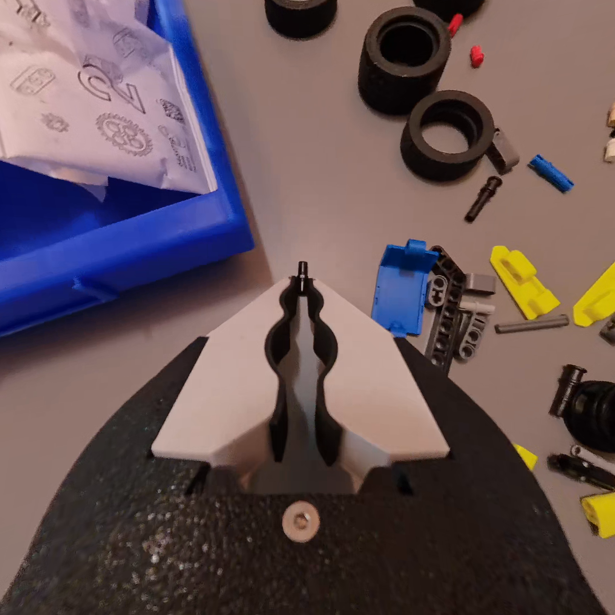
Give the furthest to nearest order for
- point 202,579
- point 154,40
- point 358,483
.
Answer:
point 154,40 → point 358,483 → point 202,579

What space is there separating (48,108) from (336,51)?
0.495 feet

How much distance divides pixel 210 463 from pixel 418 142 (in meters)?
0.16

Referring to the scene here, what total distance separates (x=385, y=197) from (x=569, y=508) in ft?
0.55

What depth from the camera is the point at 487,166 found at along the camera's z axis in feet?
0.54

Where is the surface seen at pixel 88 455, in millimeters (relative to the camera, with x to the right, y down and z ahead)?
(-46, 31, 62)

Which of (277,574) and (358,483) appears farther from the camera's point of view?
(358,483)

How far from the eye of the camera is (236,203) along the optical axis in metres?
0.10

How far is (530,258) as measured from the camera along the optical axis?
15.4 centimetres

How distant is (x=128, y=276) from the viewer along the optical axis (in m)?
0.12

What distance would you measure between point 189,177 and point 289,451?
0.14 metres

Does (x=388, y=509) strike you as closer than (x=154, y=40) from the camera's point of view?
Yes

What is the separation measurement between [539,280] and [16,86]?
0.764ft

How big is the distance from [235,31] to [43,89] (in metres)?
0.12

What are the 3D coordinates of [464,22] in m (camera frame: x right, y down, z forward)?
(0.091, -0.165, 0.180)

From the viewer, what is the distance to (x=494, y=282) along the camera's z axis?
0.479 ft

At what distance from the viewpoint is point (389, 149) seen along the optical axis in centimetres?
16.7

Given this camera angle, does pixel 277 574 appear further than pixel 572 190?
No

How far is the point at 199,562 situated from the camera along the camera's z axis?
45 millimetres

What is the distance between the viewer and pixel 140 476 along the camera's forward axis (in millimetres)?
59

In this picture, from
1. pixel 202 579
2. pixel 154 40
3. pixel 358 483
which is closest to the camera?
pixel 202 579

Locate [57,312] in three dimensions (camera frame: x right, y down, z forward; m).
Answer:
(-0.103, 0.002, 0.124)

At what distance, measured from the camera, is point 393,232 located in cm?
15.9
